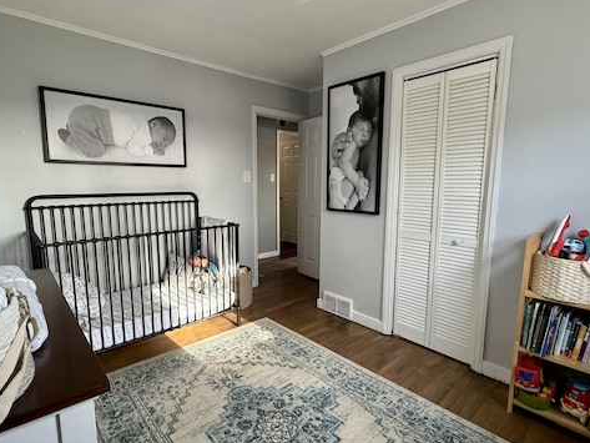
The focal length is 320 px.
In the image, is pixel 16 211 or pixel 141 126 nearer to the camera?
pixel 16 211

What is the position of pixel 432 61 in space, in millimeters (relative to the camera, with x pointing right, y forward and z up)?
(904, 2200, 1060)

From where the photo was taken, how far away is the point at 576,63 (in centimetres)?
169

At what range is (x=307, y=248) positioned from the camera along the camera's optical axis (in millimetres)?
4072

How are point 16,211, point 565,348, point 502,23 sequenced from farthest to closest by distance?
point 16,211 > point 502,23 > point 565,348

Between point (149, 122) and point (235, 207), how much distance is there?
3.91 ft

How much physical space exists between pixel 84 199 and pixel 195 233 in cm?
98

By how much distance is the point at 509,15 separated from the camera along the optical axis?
1884 millimetres

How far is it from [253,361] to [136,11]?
8.20ft

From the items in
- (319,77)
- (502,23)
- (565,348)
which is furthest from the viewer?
(319,77)

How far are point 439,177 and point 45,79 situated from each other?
9.51 feet

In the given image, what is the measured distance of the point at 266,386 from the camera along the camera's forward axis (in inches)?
74.6

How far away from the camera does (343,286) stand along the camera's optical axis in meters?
2.91

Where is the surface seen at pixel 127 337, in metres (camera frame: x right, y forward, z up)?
(-1.15, 2.15, -0.80)

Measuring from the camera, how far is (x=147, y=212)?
2909 millimetres

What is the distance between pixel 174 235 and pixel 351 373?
202cm

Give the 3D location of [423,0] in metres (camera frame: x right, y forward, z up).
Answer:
(0.79, 2.07, 1.38)

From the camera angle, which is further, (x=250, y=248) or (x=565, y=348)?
(x=250, y=248)

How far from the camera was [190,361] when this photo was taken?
213cm

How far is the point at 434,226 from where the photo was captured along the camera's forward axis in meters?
2.28

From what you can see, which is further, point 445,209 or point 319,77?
point 319,77

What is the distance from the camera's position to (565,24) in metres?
1.72

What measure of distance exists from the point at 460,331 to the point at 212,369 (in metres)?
1.67
